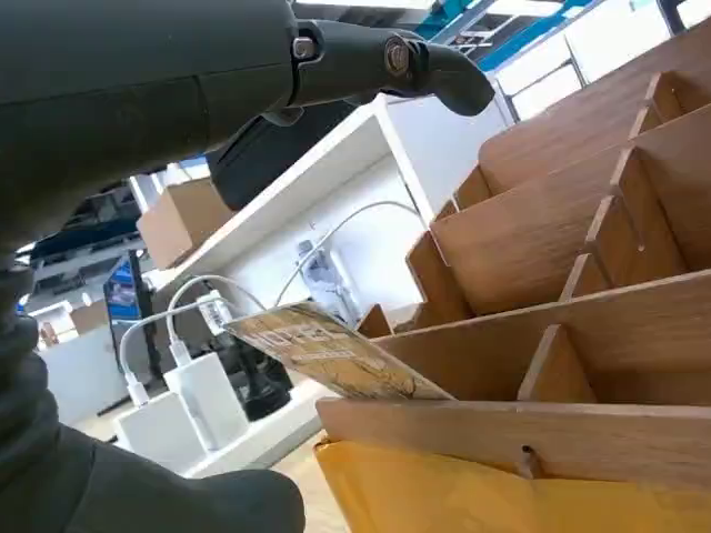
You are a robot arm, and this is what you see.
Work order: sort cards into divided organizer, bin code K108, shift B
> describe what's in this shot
A dark robot hand is next to a wooden organizer with divided compartments and a tan printed card, with white adapters and cables, shelving and a cardboard box behind.
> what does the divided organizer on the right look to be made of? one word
Wood
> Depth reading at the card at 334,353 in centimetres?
13 cm.
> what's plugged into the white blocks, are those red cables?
No, the cables are white.
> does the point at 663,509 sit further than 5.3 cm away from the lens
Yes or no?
Yes.
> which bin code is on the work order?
K108
